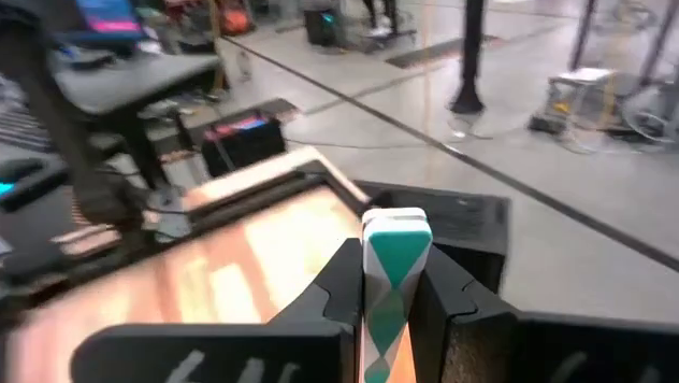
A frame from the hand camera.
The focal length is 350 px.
<question>Are the camera and the teal-and-white-handled utensil @ (x=395, y=257) separated by more than 10 centimetres? Yes or no?</question>
<answer>no</answer>
<question>Which of point (x=28, y=89) and point (x=518, y=368) is the camera farther from?</question>
<answer>Of point (x=28, y=89) and point (x=518, y=368), the camera is farther from point (x=28, y=89).</answer>
<question>What's the depth of point (x=390, y=253) in this frame?</question>
<answer>Seen from the camera, point (x=390, y=253) lies at a depth of 7.9 centimetres.</answer>
<question>Pick the farther one: point (x=227, y=105) or point (x=405, y=18).</question>
<answer>Comparing point (x=405, y=18) and point (x=227, y=105), the more distant object is point (x=405, y=18).</answer>
<question>Give the 3D distance separating point (x=390, y=253) and the teal-and-white-handled utensil @ (x=395, y=257).</question>
<answer>Measured in 3D, the distance from point (x=390, y=253) to the teal-and-white-handled utensil @ (x=395, y=257) is 0.2 centimetres.</answer>
<question>How far from the camera would you say point (x=165, y=217) is?</question>
<answer>In this image, the depth of point (x=165, y=217) is roughly 65.9 centimetres.</answer>
<question>What's the distance to point (x=438, y=166) from the camera position?</question>
<answer>Measured from the camera, point (x=438, y=166) is 226.0 centimetres away.</answer>
